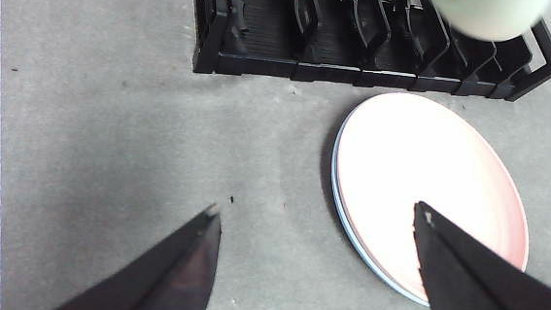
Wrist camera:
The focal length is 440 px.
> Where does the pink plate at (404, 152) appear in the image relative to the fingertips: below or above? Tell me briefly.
In the image, the pink plate at (404, 152) is above the fingertips.
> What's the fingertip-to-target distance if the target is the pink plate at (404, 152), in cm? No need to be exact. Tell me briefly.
Something like 33 centimetres.
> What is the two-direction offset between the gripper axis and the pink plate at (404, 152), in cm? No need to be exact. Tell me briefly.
Move 8 centimetres right and 12 centimetres down.
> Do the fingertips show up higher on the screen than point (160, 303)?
Yes.
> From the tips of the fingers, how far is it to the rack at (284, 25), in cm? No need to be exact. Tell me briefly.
approx 34 centimetres
